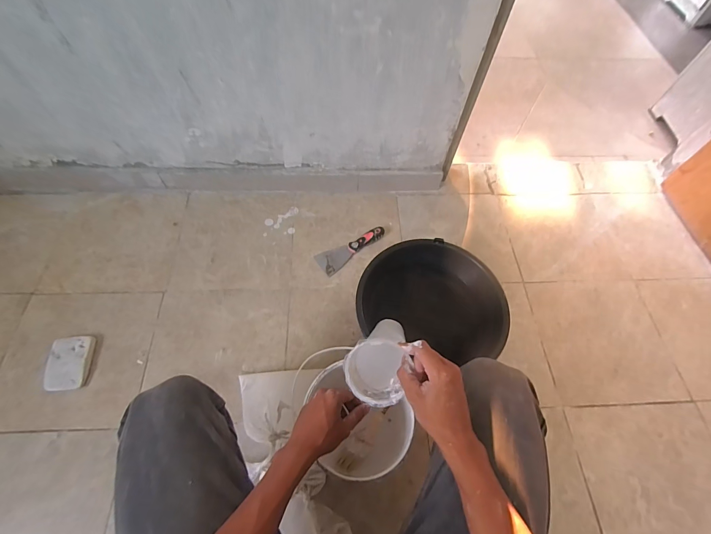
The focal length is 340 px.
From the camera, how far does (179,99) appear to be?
2.324ft

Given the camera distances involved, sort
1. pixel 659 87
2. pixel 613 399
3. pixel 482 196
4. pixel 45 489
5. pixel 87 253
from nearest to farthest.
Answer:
pixel 45 489 → pixel 613 399 → pixel 87 253 → pixel 482 196 → pixel 659 87

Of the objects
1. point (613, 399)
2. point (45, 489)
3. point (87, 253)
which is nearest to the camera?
point (45, 489)

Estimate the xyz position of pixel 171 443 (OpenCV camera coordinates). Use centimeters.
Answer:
(-21.8, 20.9, 39.9)

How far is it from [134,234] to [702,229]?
146.5 centimetres

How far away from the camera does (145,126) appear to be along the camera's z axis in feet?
2.480

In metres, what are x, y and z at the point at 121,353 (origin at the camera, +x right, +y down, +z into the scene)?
(-0.494, 0.183, 0.709)

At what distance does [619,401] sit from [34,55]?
1330 mm

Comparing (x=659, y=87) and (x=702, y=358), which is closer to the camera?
(x=702, y=358)

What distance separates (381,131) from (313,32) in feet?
0.845

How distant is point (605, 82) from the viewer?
134.7 cm

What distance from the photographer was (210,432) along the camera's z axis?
1.401ft

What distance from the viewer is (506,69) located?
1321mm

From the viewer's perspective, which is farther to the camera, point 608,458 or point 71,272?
point 71,272

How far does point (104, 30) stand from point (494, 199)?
0.947 m

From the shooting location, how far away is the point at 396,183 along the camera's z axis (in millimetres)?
943

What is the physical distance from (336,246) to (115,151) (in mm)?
566

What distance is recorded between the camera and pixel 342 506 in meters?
0.611

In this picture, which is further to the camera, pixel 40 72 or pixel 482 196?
pixel 482 196

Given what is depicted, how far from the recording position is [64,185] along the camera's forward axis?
0.861 metres

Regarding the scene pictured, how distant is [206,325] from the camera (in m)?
0.757

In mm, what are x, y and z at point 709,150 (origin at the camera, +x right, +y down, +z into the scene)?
(924, -303, 877)

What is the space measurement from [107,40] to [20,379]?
0.676m
